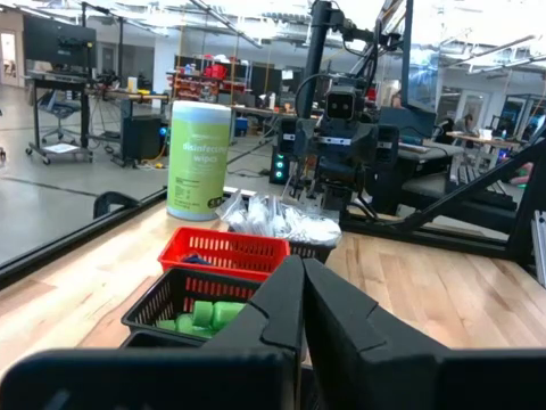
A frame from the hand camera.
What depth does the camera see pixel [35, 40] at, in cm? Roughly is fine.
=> Approximately 311 cm.
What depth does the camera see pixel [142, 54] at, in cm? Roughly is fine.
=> Approximately 422 cm.
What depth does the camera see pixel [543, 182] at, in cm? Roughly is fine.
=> Approximately 68 cm.
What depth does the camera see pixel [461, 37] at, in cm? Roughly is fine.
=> Approximately 382 cm.
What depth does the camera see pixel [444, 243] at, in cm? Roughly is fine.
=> Approximately 75 cm.
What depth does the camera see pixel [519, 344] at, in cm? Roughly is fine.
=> Approximately 45 cm.
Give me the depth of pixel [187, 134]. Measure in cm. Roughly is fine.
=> Approximately 65 cm.
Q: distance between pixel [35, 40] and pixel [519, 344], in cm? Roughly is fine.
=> Approximately 387 cm.
